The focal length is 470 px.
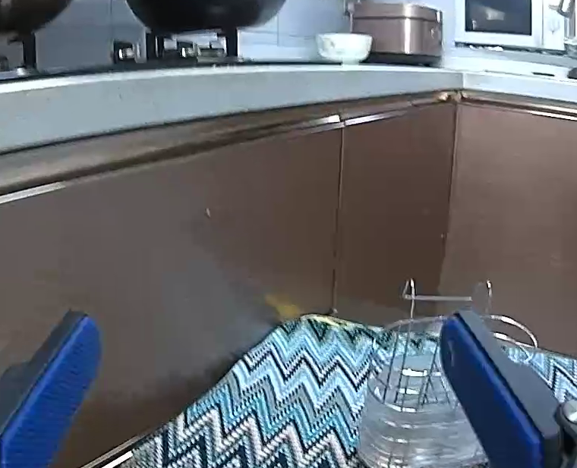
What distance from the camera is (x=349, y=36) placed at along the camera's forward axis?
132.2 centimetres

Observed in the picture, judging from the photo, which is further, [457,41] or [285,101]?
[457,41]

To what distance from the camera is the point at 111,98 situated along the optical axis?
34.3 cm

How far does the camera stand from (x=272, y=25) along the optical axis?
4.334ft

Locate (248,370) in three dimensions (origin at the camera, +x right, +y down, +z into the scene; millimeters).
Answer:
(-46, 164, 540)

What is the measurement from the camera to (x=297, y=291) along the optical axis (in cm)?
66.5

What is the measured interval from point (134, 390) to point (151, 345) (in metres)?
0.053

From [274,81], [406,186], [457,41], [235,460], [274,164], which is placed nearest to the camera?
[235,460]

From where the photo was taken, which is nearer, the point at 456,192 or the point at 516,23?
the point at 456,192

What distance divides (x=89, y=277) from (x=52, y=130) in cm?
13.4

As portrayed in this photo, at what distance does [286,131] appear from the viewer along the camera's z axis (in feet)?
1.814

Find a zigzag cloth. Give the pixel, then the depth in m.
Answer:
(247,439), 0.438 m

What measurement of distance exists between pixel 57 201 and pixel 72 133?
0.055m

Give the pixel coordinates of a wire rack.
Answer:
(417,396)

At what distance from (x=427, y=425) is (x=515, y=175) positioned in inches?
35.89

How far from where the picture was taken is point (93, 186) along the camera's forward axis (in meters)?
0.358

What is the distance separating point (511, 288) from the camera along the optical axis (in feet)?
3.858

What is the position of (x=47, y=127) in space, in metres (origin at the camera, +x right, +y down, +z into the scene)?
(-0.177, -0.075, 0.304)

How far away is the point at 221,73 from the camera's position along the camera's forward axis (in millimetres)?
434
